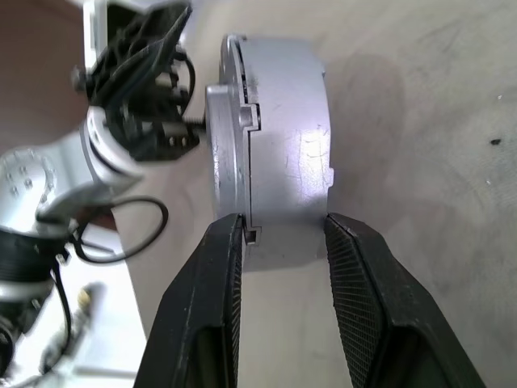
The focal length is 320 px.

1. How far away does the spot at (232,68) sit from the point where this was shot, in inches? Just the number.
4.1
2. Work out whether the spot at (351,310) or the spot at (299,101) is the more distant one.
spot at (299,101)
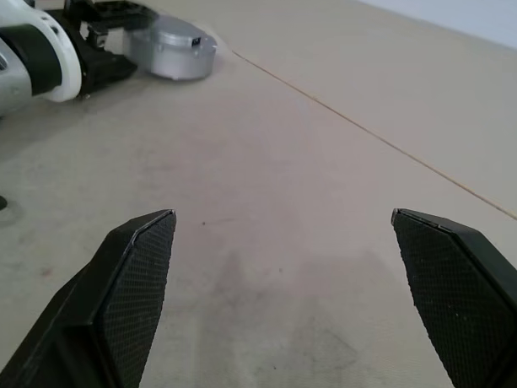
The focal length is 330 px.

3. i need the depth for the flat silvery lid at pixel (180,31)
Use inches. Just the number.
11.6
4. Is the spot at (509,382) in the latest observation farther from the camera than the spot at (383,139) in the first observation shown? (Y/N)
N
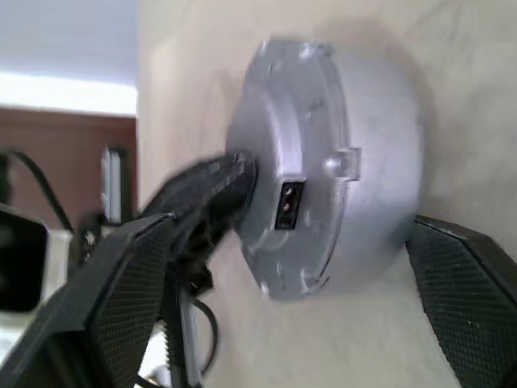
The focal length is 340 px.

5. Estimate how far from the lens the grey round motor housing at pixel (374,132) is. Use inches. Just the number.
3.2
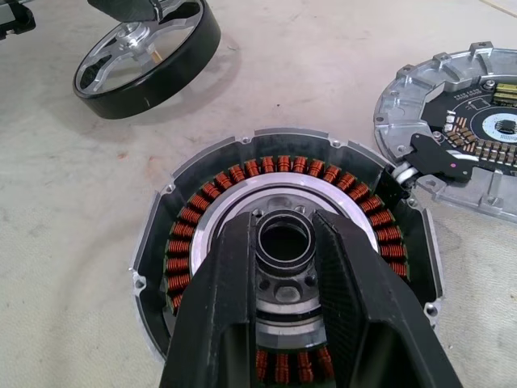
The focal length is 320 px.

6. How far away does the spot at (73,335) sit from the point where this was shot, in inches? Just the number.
4.2
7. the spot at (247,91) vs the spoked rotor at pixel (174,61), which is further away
spot at (247,91)
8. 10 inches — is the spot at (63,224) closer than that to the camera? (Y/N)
Y
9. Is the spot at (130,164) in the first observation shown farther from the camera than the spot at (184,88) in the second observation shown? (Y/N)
N
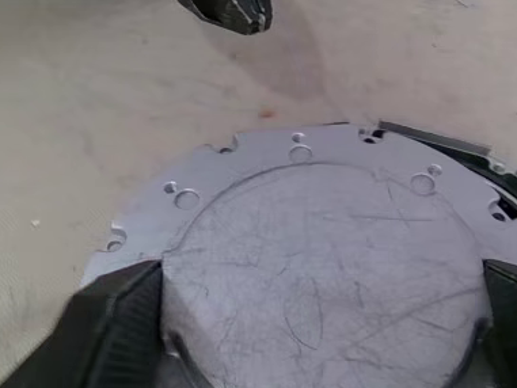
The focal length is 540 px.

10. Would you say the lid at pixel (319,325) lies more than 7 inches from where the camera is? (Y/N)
N
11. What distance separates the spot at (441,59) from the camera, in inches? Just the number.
7.6
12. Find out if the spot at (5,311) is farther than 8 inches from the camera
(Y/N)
N
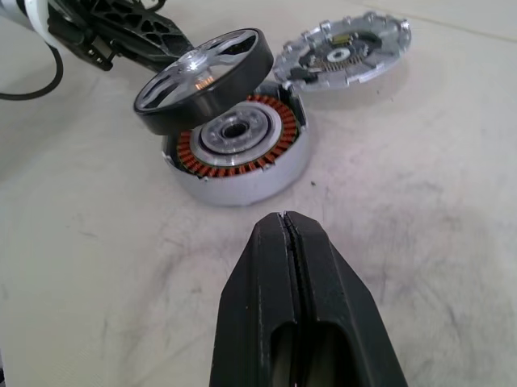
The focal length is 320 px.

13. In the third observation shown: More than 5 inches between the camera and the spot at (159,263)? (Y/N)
N
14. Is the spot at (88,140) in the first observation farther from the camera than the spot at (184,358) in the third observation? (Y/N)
Y
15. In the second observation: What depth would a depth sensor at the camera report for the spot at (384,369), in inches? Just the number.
5.6
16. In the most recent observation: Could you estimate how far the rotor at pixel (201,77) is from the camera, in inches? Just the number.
7.0
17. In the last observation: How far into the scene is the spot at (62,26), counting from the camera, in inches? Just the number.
7.4
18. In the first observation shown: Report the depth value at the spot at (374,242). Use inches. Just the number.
2.9
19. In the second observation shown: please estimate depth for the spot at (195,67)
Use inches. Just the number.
12.1
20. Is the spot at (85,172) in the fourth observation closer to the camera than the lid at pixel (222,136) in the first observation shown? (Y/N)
N
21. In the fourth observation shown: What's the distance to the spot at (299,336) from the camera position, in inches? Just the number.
3.3
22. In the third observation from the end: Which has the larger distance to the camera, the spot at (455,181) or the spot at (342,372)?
spot at (455,181)
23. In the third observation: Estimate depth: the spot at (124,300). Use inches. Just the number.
2.6
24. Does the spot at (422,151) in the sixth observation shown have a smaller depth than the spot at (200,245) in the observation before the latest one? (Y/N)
N
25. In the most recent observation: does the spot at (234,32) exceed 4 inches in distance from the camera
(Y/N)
Y
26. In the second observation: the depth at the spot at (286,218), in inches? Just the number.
8.0
